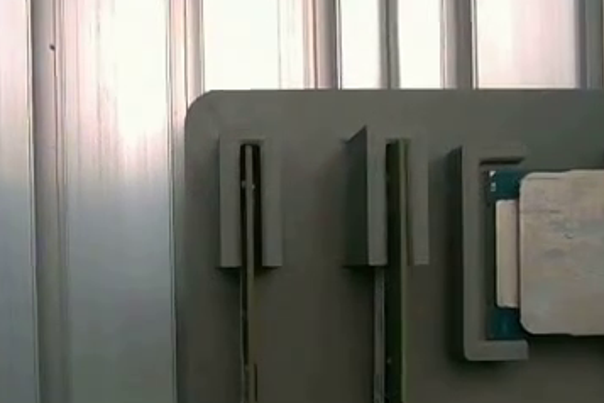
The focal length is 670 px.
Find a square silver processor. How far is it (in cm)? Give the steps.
Pixel: (593, 227)
Edges: (596, 170), (596, 334)
Size in the image = 334 - 170 = 164 px
Real size ≈ 4.3 cm
Depth = focal length * real size / size in the image = 670 * 4.3 / 164 = 17.6 cm
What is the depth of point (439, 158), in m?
0.186
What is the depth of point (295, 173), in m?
0.186
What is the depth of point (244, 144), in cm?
16.3
